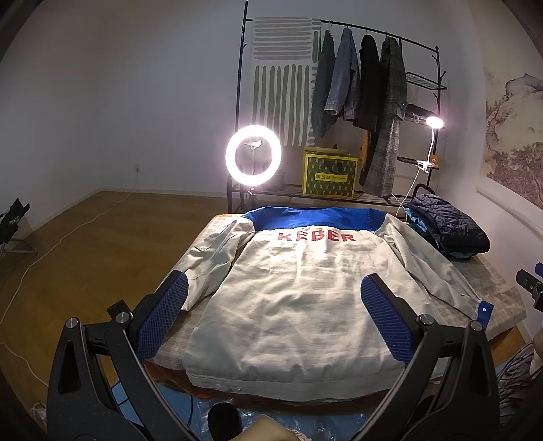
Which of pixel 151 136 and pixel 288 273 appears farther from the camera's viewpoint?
pixel 151 136

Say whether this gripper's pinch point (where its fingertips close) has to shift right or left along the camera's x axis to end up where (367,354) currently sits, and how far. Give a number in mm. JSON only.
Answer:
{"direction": "right", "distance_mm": 164}

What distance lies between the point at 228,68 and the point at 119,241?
1.477 meters

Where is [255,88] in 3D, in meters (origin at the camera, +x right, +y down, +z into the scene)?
(-0.107, -0.759, 1.089)

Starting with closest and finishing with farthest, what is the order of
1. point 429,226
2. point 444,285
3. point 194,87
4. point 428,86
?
point 444,285
point 429,226
point 428,86
point 194,87

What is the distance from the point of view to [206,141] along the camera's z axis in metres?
1.552

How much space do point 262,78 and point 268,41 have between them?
26.5cm

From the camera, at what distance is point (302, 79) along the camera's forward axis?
1026 mm

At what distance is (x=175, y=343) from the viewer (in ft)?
1.018

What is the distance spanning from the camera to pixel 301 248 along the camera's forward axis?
550mm

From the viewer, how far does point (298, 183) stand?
1.387m

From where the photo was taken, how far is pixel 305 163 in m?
1.190

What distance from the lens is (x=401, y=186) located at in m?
1.581

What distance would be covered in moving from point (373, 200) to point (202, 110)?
4.717ft

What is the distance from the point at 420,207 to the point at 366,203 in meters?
0.642

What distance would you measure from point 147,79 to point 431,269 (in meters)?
2.340

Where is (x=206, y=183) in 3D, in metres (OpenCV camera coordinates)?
(-0.570, -0.276, 1.735)

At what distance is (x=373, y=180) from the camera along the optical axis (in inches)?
41.79

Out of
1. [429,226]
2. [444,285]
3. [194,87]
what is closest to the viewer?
[444,285]

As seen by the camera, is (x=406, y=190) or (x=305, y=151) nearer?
(x=305, y=151)

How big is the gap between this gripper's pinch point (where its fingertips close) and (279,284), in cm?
32.5

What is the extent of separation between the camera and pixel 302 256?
519 millimetres

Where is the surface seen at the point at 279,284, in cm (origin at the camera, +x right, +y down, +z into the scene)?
(1.5, 15.0, 43.6)

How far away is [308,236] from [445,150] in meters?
1.703

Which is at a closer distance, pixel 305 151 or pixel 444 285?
pixel 444 285

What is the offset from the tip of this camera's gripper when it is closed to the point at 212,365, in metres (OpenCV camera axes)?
(-0.094, 0.203, 0.127)

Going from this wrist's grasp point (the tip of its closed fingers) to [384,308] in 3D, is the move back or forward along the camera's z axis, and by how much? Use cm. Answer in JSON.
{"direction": "back", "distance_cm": 4.6}
